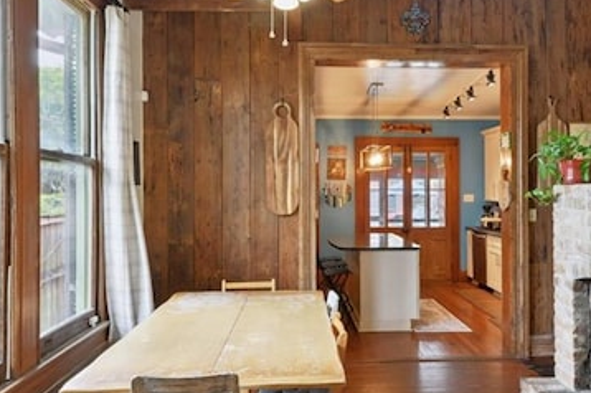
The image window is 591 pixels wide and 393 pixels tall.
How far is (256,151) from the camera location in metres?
4.52

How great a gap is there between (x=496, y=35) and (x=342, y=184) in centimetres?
394

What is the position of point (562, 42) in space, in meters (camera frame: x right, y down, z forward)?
(2.29, -1.32, 4.40)

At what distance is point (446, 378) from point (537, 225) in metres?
1.55

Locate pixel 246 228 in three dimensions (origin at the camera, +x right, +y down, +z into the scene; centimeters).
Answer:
(-40, 27, 455)

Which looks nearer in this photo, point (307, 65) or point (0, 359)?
point (0, 359)

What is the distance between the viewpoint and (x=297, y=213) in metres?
4.50

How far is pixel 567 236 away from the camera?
3064 millimetres

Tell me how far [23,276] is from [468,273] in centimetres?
661

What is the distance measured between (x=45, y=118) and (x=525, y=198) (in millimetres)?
3672

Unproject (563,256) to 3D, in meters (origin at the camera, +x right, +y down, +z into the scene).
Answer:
(1.60, 0.36, 3.10)

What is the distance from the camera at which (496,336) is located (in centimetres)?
506

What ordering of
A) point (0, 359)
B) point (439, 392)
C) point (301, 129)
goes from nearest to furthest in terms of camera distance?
1. point (0, 359)
2. point (439, 392)
3. point (301, 129)

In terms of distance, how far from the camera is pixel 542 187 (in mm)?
4433

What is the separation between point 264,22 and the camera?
4456 mm

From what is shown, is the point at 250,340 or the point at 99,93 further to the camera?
the point at 99,93

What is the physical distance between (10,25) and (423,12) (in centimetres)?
308

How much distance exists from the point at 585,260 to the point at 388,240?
3.29 metres

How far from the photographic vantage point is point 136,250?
13.0ft

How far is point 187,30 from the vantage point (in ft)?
14.7

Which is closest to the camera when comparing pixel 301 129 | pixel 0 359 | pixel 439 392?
pixel 0 359

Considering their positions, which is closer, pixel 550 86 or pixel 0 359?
pixel 0 359

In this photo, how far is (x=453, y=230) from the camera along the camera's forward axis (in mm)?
8187
